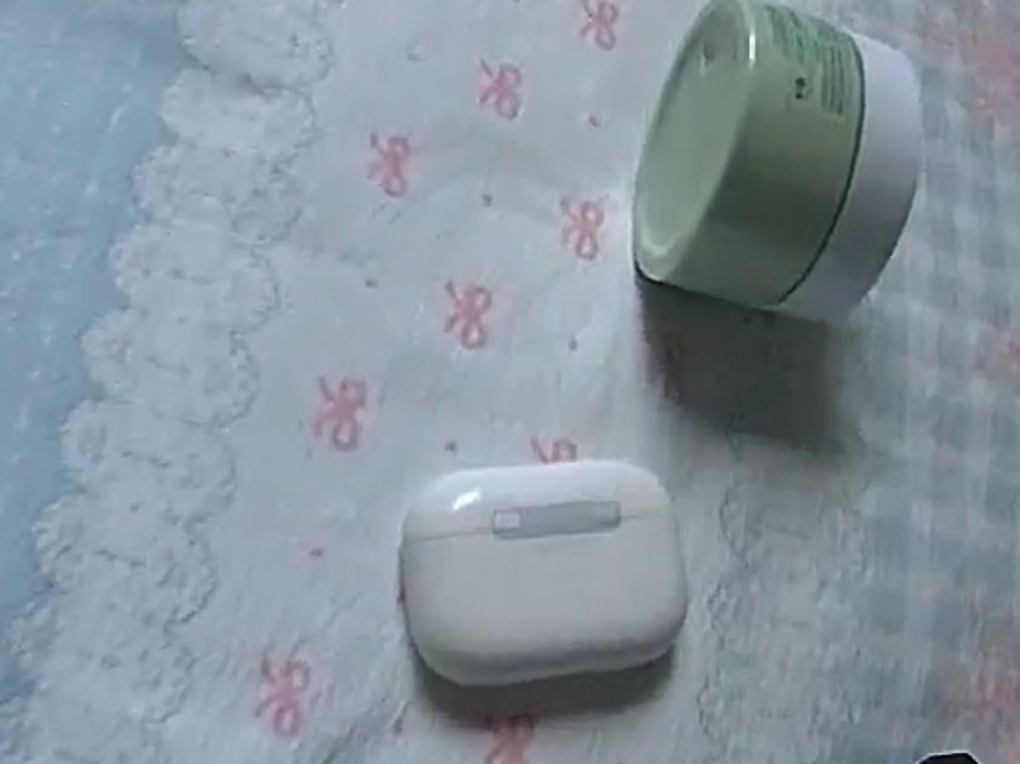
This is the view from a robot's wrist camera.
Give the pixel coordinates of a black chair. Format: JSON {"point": null}
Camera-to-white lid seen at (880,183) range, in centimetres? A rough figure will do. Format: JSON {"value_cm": 21}
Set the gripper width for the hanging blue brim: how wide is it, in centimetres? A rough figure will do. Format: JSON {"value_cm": null}
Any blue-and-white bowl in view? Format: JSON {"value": false}
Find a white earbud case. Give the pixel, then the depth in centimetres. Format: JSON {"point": [543, 569], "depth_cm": 22}
